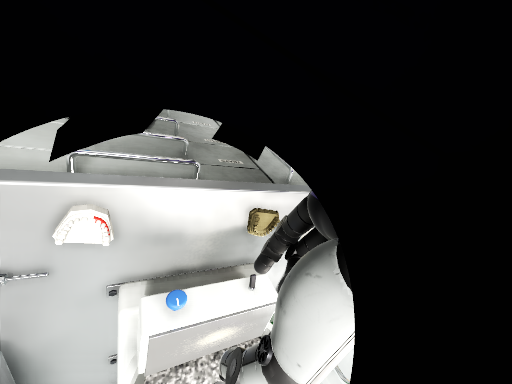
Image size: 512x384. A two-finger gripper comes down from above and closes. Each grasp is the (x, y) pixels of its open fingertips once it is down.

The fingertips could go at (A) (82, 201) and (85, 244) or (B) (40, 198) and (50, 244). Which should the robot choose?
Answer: A

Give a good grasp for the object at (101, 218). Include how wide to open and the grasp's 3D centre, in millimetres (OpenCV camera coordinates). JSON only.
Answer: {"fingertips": [[46, 221], [122, 229]], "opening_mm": 89, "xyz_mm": [-244, 49, 320]}

